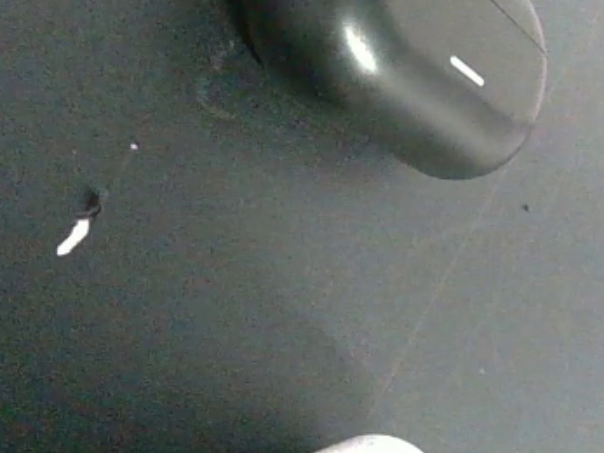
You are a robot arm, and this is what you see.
- Compute the depth of the surface at (167, 359) in camera coordinates.
- ~106mm
- What is the range offset of the surface at (589, 337) behind the surface at (354, 371)?
- ~75mm
- Compare the surface at (469, 192) with the surface at (44, 68): which one is closer to the camera?
- the surface at (44, 68)
- Where along the depth axis is the surface at (79, 68), counting from the camera?
- ~93mm
- Is the surface at (89, 37) more than 50mm from where the picture was taken? (Y/N)
- Y
- The surface at (79, 68) to the surface at (89, 37), how far?
- ~4mm
